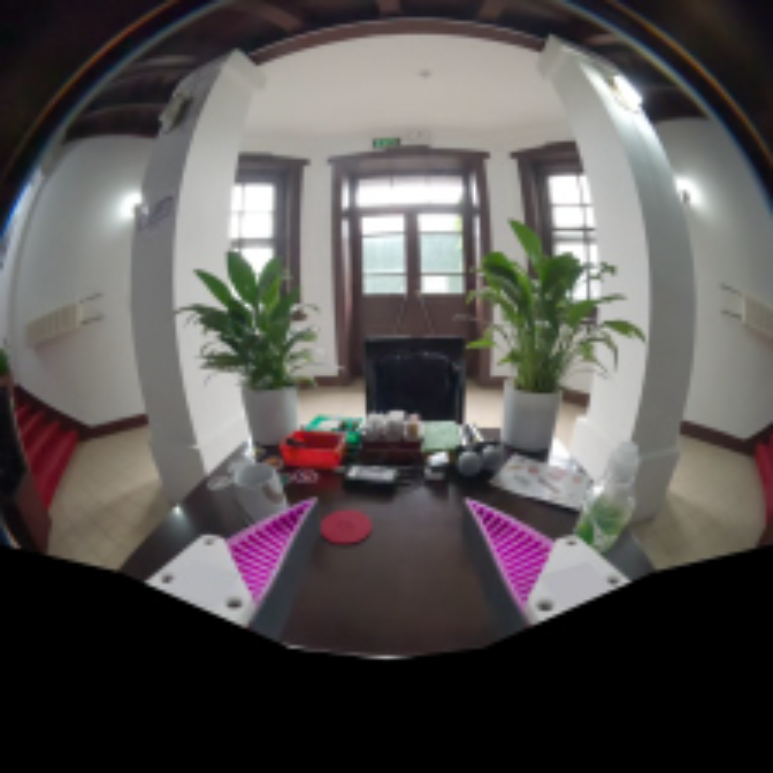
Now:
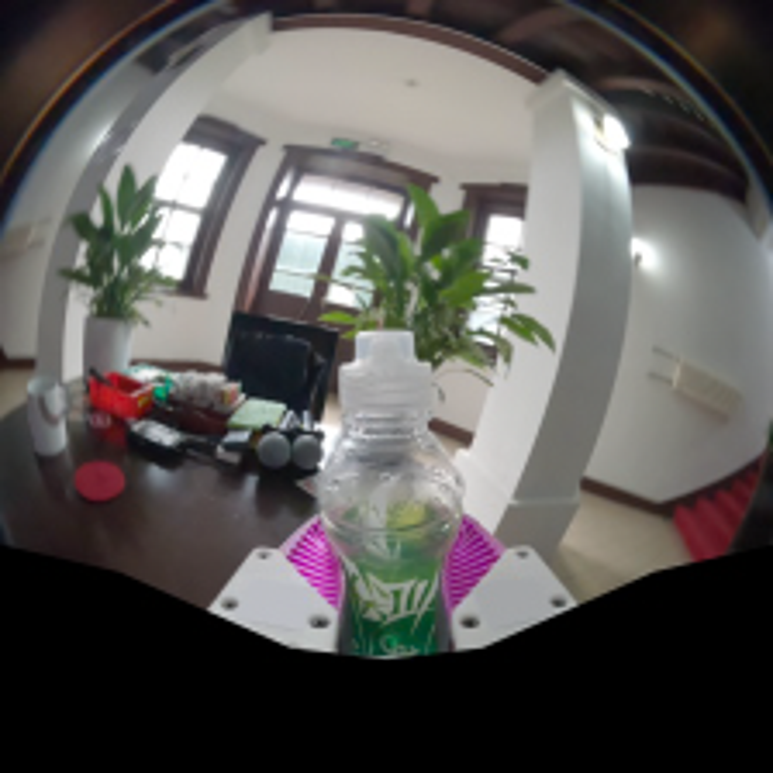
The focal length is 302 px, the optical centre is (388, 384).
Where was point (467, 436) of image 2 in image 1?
[582, 399]
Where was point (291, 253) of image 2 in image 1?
[374, 257]
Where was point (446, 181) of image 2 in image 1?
[496, 153]
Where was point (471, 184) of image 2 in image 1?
[519, 151]
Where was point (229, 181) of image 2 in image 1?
[288, 206]
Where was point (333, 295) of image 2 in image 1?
[426, 286]
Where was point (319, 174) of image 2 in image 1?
[373, 176]
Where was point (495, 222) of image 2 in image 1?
[555, 183]
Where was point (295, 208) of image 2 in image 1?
[362, 214]
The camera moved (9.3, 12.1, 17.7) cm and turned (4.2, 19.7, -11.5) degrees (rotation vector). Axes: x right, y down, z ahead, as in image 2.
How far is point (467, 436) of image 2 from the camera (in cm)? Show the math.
In image 1: (582, 399)
Lens distortion: too large to triangulate
Estimated depth ≈ 329.0 cm
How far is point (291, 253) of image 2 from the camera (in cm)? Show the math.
In image 1: (374, 257)
Lens distortion: too large to triangulate
Estimated depth ≈ 327.8 cm
